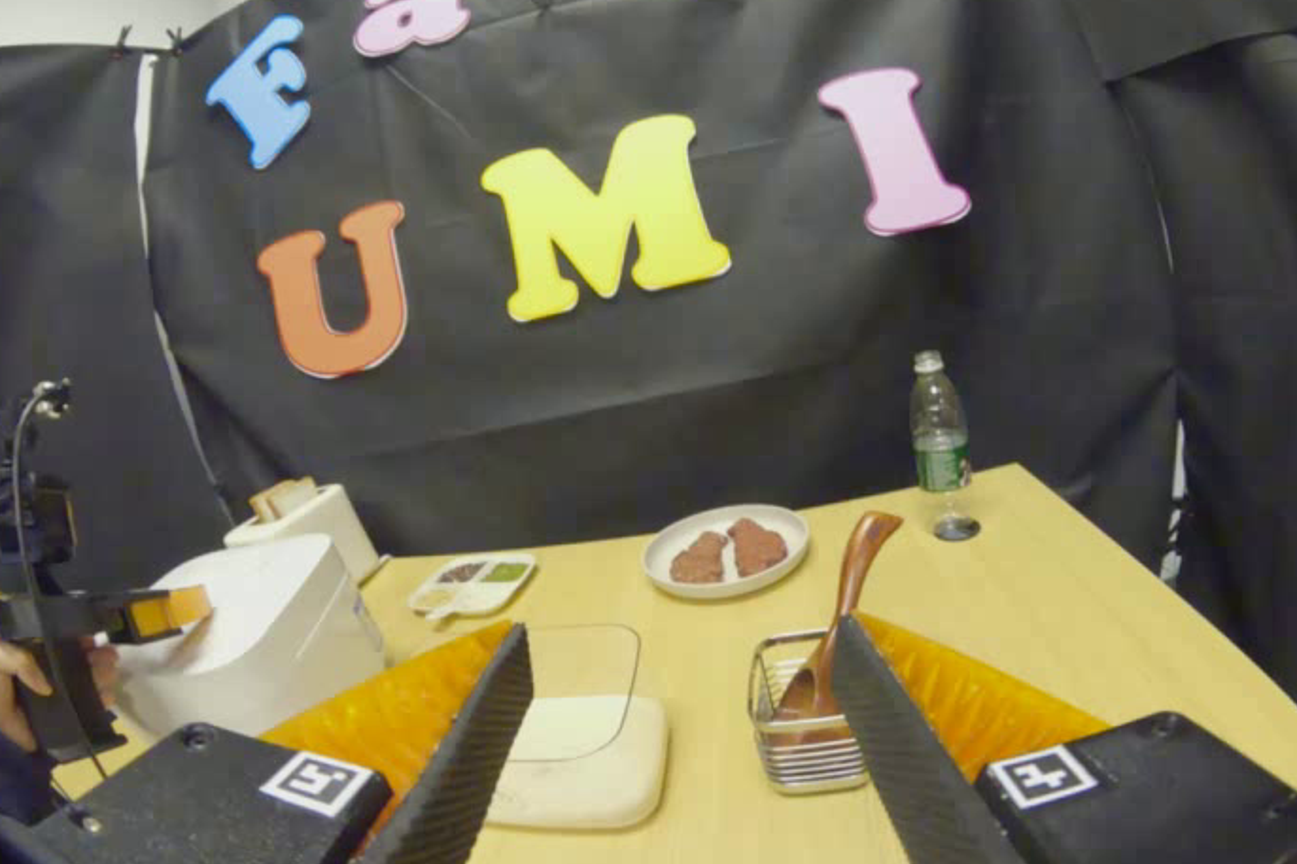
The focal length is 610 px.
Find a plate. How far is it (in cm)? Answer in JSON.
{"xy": [781, 518], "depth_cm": 70.8}
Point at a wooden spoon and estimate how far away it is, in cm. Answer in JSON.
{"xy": [806, 704], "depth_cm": 31.7}
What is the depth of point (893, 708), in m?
0.097
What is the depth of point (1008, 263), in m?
0.793
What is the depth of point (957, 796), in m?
0.063
